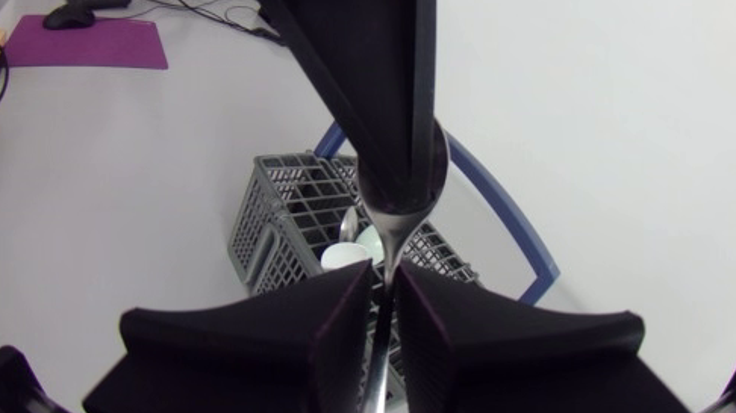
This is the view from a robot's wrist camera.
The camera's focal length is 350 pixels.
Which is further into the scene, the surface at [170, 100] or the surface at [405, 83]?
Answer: the surface at [170, 100]
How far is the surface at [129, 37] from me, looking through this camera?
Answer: approx. 0.507 m
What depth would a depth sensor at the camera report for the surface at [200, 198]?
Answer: approx. 0.362 m
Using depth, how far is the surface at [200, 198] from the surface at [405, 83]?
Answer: approx. 0.349 m
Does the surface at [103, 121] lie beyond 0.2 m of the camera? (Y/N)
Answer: Y
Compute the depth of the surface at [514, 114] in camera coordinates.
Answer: approx. 0.683 m
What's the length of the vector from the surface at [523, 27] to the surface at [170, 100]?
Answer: approx. 0.712 m
